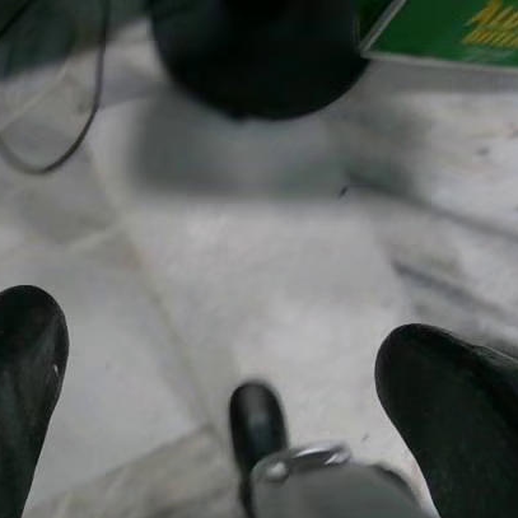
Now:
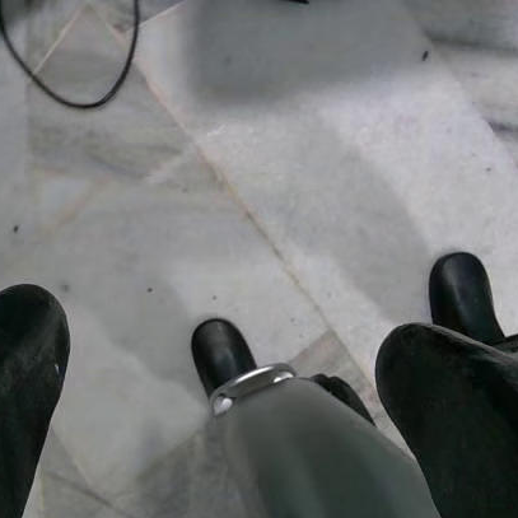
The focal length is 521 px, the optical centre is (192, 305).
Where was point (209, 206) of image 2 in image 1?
[122, 282]
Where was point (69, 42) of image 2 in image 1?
[32, 113]
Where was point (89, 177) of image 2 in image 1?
[20, 232]
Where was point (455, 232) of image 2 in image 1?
[346, 355]
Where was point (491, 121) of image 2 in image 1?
[395, 262]
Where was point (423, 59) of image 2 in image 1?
[341, 194]
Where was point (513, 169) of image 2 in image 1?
[409, 309]
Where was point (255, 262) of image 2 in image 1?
[153, 343]
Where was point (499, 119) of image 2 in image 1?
[402, 261]
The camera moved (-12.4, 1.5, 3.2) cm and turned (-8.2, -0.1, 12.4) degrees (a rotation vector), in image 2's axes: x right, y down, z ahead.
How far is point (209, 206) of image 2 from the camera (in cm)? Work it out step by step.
Same point in image 1: (122, 282)
Lens distortion: small
With the camera's turn undone = (122, 282) rotated by (8.2, 0.1, -12.4) degrees = (110, 223)
Parallax in x = 110 - 209 = -99 px
Pixels from centre = 110 - 192 = -82 px
Depth = (focal length × move right - pixels from centre × move ahead) / parallax = (521 × (-12.4) - (-82) × 3.2) / (-99) = (-6460.4 - (-262.4)) / (-99) = -6198 / (-99) = 62.6 cm
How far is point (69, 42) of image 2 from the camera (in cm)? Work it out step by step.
Same point in image 1: (32, 113)
Lens distortion: small
With the camera's turn undone = (32, 113) rotated by (8.2, 0.1, -12.4) degrees = (-25, 66)
Parallax in x = -25 - 69 = -94 px
Pixels from centre = -25 - 192 = -217 px
Depth = (focal length × move right - pixels from centre × move ahead) / parallax = (521 × (-12.4) - (-217) × 3.2) / (-94) = (-6460.4 - (-694.4)) / (-94) = -5766 / (-94) = 61.3 cm
